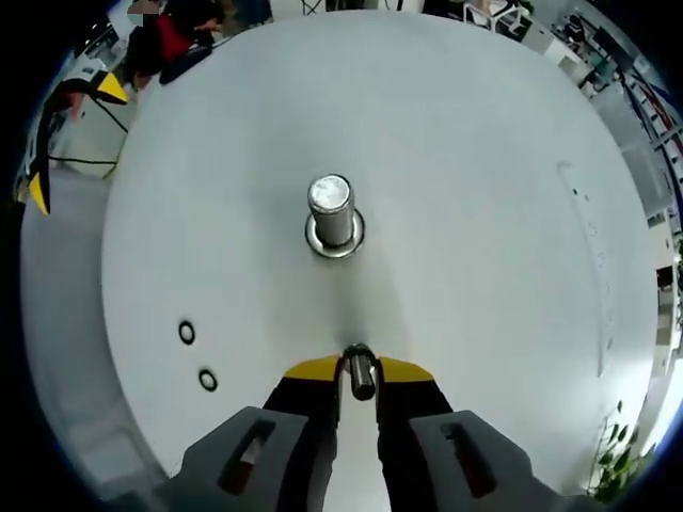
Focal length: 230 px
Input: the surface at (339, 112) or the surface at (187, 283) nearer to camera
[1] the surface at (187, 283) [2] the surface at (339, 112)
Output: 1
Input: Camera-to-large bolt @ (333, 219) range?
[1] 19 cm [2] 9 cm
Output: 2
Input: Determine whether the surface at (224, 143) is positioned at a distance of less than 7 cm from the camera.
[1] Yes [2] No
Output: 2
Input: How long would a straight line from the large bolt @ (333, 219) to the surface at (187, 283) be?
[1] 14 cm [2] 25 cm [3] 45 cm
Output: 1
